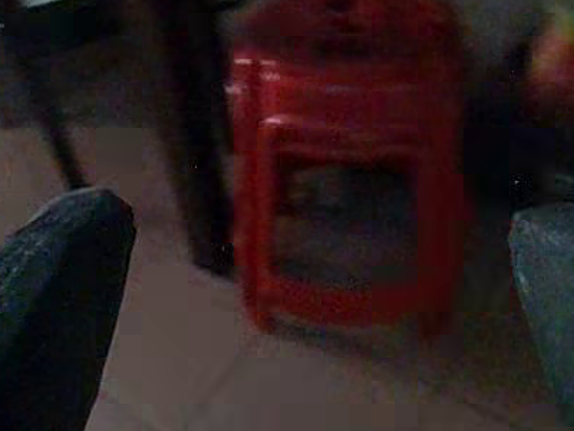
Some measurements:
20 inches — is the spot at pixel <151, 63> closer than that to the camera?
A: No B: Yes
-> A
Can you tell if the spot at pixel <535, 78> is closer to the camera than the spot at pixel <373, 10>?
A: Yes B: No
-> B
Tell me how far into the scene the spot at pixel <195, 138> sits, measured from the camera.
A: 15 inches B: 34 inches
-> B
